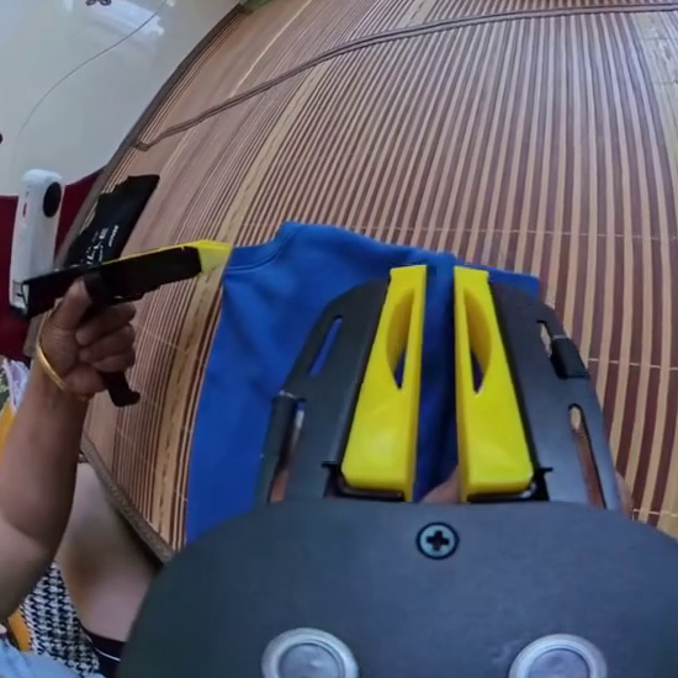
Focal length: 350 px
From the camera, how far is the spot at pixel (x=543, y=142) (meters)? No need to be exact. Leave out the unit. 0.24
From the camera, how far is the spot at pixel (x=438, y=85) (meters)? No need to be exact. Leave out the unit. 0.34
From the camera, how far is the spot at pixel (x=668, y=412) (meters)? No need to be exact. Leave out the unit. 0.15
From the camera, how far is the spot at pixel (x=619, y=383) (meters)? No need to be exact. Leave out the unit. 0.17
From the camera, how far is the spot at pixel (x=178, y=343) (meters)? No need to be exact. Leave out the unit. 0.48
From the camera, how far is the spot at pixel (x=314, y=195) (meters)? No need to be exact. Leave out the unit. 0.39
